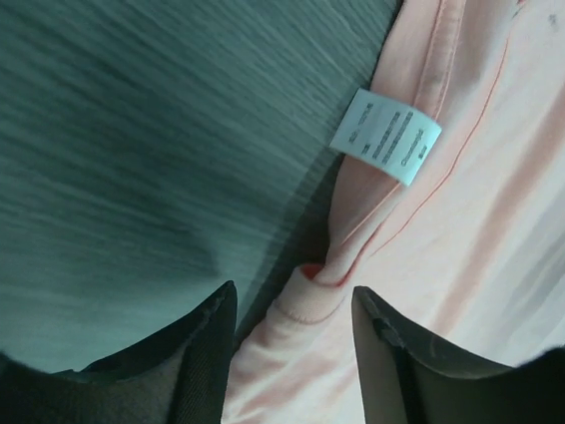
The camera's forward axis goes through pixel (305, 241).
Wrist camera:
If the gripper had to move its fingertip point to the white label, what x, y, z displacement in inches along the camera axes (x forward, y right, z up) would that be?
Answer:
[-0.2, 1.2, 2.3]
